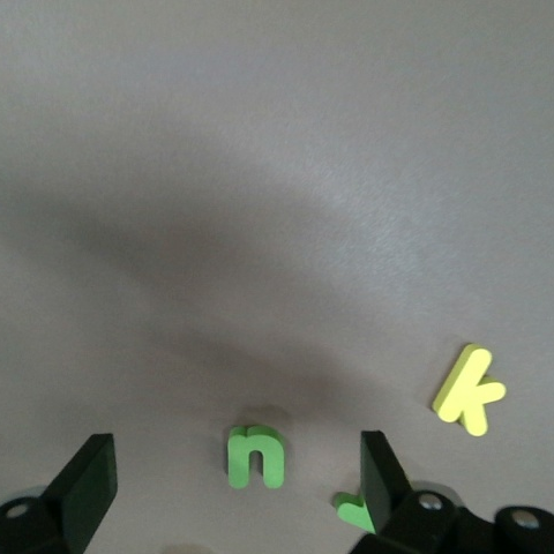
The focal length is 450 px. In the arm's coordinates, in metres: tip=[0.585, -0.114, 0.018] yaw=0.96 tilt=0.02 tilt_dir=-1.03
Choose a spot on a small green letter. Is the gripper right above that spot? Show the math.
Small green letter: at (261, 439)
Where the gripper would land: (241, 414)
Gap right in the image: about 0.009 m
Gap up in the image: about -0.009 m
Image right, in the arm's axes = (cos(yaw), sin(yaw)) = (cos(0.96), sin(0.96)) = (0.574, 0.819)
Image up, in the arm's axes = (-sin(yaw), cos(yaw)) = (-0.819, 0.574)
Move = gap right * image right + gap up * image up = 0.009 * (0.574, 0.819) + (-0.009) * (-0.819, 0.574) = (0.013, 0.002) m
New position = tip + move = (0.585, -0.114) + (0.013, 0.002) = (0.598, -0.112) m
Length of the move = sqrt(0.013^2 + 0.002^2) = 0.013 m
Lined up (within 0.02 m)? 0.013 < 0.02, so yes
